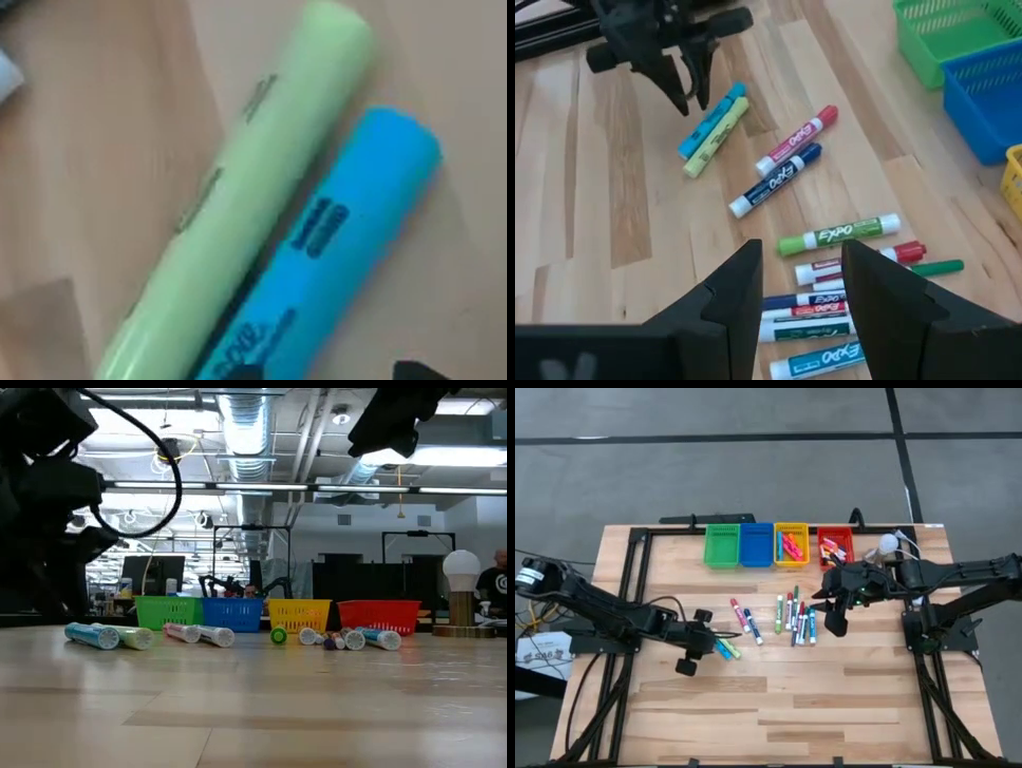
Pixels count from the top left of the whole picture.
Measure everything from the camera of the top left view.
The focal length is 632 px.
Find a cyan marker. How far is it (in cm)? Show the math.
Location: (312, 279)
Edges: (279, 248), (355, 298)
Size in pixels = √((355 - 279)² + (298 - 248)²) = 91 px
Real size ≈ 1.8 cm
Depth = focal length × real size / size in pixels = 632 × 1.8 / 91 = 12.5 cm
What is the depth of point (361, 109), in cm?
14.1
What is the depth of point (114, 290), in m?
0.143
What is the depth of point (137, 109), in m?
0.151
